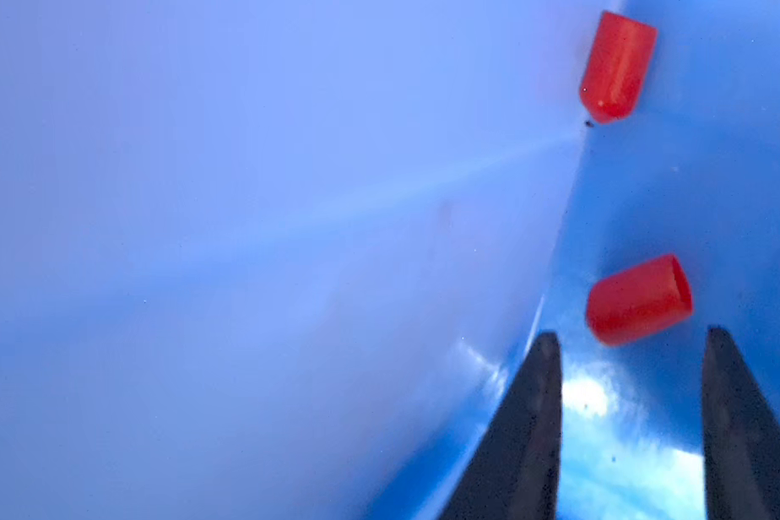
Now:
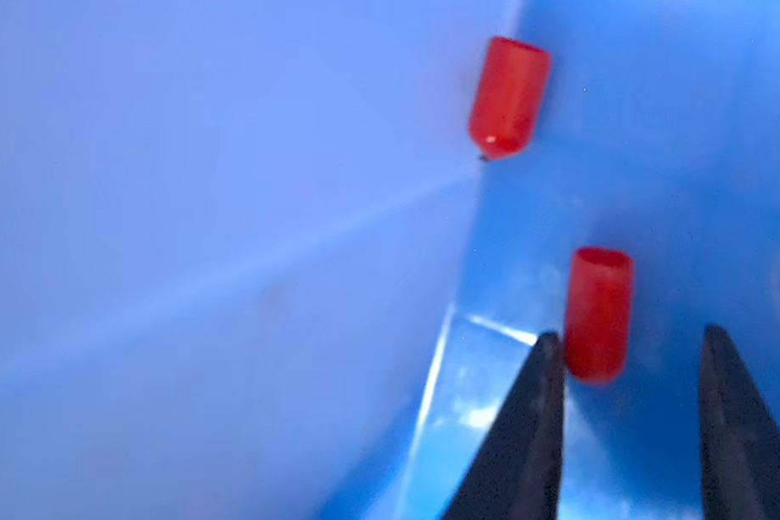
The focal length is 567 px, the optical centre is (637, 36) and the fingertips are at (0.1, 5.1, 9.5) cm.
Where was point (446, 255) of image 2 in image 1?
[554, 209]
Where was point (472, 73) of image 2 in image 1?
[584, 42]
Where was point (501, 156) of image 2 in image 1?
[606, 121]
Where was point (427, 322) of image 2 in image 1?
[535, 269]
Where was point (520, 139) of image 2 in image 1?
[626, 106]
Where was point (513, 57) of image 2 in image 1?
[622, 29]
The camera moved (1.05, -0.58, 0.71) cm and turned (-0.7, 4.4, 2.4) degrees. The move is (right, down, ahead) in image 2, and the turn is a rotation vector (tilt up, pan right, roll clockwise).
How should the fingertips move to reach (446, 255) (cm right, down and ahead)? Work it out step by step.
In image 1: (554, 209)
Lens distortion: small
Without the rotation = (554, 209) rotated by (0.7, -4.4, -2.4) degrees = (517, 208)
Shift in x = 517 − 446 = 71 px
Pixels from centre = 517 − 637 = -120 px
Depth = (focal length × move right − pixels from centre × move ahead) ÷ shift = (567 × 1.05 − (-120) × 0.71) ÷ 71 = (595.35 − (-85.2)) ÷ 71 = 680.55 ÷ 71 = 9.6 cm
Right of the camera ≈ -3.2 cm
Down from the camera ≈ 3.4 cm
From the fingertips = (right, down, depth) − fingertips = (-3.2, 3.4, 9.6) − (0.1, 5.1, 9.5) = (-3.3, -1.7, 0.1) cm
Is that point where the fingertips would close? maybe
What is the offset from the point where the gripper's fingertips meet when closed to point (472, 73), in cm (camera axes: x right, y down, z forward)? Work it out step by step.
In image 1: (584, 42)
Lens distortion: small
Without the rotation = (584, 42) rotated by (0.7, -4.4, -2.4) degrees = (540, 38)
Shift in x = 540 − 472 = 68 px
Pixels from centre = 540 − 637 = -97 px
Depth = (focal length × move right − pixels from centre × move ahead) ÷ shift = (567 × 1.05 − (-97) × 0.71) ÷ 68 = (595.35 − (-68.87)) ÷ 68 = 664.22 ÷ 68 = 9.8 cm
Right of the camera = (x − centre x) × depth ÷ focal length = (472 − 637) × 9.8 ÷ 567 = -2.9 cm
Down from the camera = (y − centre y) × depth ÷ focal length = (73 − 36) × 9.8 ÷ 567 = 0.6 cm
From the fingertips = (right, down, depth) − fingertips = (-2.9, 0.6, 9.8) − (0.1, 5.1, 9.5) = (-3.0, -4.5, 0.3) cm
Is that point where the fingertips would close? no
